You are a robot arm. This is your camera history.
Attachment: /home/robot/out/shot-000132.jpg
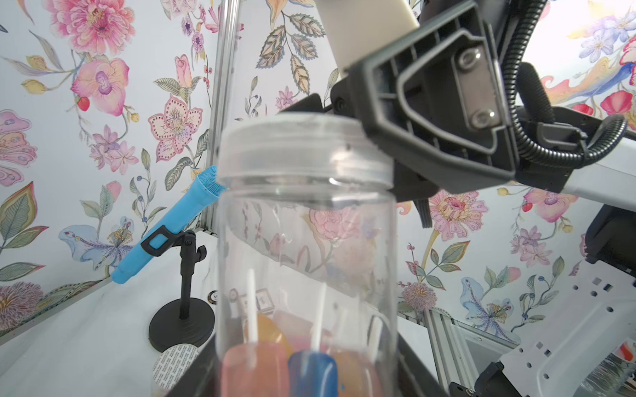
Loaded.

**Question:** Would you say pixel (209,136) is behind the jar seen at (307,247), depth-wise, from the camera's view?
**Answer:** Yep.

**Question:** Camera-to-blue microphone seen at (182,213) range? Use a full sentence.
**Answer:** The distance between the lens and the blue microphone seen at (182,213) is 366 mm.

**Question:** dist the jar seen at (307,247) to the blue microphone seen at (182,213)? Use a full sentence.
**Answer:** The segment joining the jar seen at (307,247) and the blue microphone seen at (182,213) has a length of 368 mm.

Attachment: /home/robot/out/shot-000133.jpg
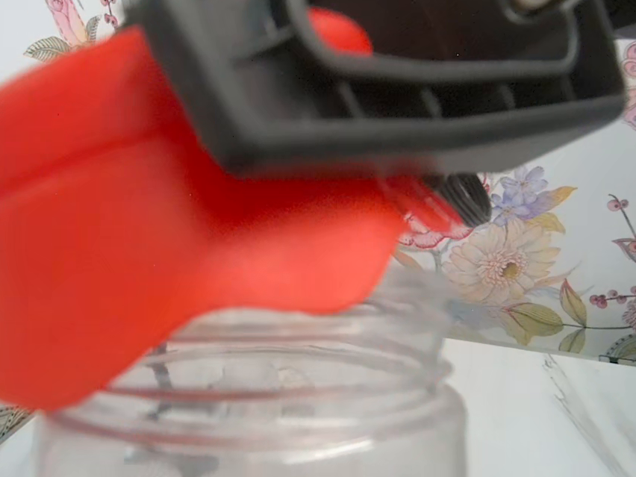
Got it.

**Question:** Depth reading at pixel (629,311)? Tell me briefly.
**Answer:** Pixel (629,311) lies at roughly 673 mm from the camera.

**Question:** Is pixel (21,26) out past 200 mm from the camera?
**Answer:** Yep.

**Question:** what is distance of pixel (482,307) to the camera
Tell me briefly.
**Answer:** From the lens, pixel (482,307) is about 744 mm away.

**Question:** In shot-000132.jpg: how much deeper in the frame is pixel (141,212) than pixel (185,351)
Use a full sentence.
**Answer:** The depth gap between pixel (185,351) and the farther pixel (141,212) is 272 mm.

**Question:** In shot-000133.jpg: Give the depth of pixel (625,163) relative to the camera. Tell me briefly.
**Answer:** The distance from the camera to pixel (625,163) is 624 mm.

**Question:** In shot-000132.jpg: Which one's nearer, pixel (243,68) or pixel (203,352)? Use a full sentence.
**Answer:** Between pixel (243,68) and pixel (203,352), the lens is nearest to pixel (203,352).

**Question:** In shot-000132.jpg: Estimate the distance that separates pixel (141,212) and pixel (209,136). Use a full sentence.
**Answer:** Taking depth into account, pixel (141,212) and pixel (209,136) are 288 mm apart.

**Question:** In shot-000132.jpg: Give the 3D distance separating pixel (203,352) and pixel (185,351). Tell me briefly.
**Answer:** The 3D distance between pixel (203,352) and pixel (185,351) comes to 289 mm.

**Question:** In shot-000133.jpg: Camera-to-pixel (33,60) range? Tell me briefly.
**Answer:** The image puts pixel (33,60) at a depth of 630 mm.

